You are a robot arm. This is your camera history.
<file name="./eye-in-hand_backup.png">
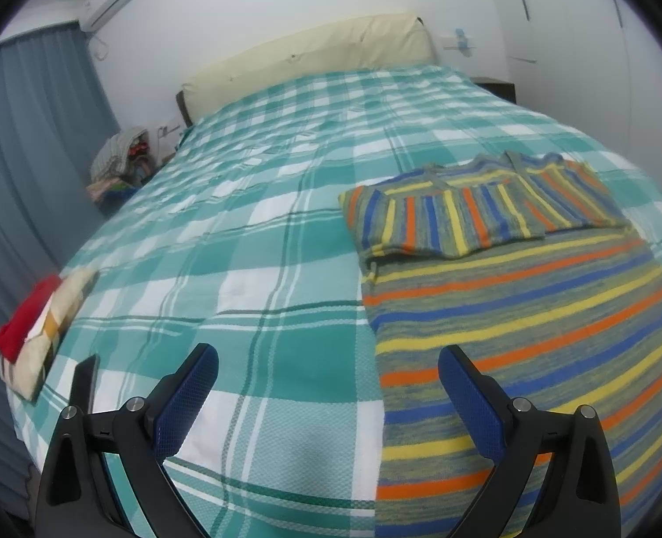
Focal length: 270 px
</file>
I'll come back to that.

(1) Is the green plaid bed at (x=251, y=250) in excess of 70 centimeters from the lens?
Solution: no
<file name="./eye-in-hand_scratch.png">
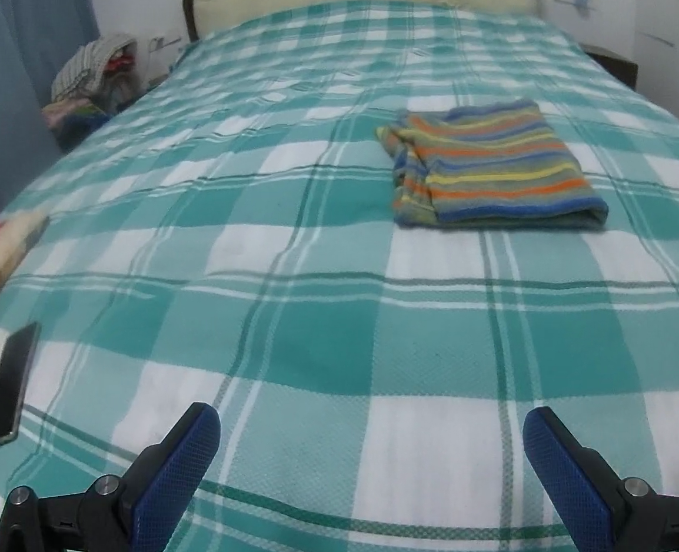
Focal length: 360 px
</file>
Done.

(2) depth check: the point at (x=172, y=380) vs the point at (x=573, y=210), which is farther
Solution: the point at (x=573, y=210)
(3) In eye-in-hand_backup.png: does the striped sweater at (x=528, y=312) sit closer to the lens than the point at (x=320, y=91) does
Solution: yes
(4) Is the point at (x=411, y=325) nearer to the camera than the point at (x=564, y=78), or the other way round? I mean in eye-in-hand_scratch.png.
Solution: the point at (x=411, y=325)
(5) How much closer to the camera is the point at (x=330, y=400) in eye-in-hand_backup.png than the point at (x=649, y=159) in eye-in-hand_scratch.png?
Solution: 15.0 centimeters
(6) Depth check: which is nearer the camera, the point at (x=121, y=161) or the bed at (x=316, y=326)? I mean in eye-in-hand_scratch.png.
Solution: the bed at (x=316, y=326)
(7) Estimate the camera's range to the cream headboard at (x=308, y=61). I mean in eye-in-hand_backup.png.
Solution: around 118.9 centimeters
